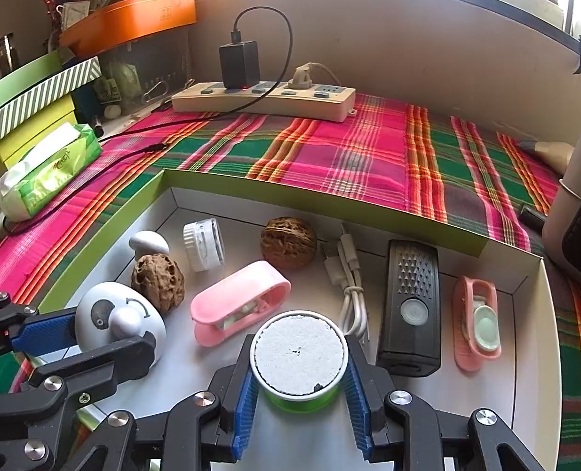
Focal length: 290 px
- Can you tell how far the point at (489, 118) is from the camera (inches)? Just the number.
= 13.8
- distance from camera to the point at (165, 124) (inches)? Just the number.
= 13.7
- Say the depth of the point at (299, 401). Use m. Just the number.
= 0.083
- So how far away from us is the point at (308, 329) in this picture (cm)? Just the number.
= 9.8
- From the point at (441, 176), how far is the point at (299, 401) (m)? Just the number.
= 0.226
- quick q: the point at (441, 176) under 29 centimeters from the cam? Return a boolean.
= True
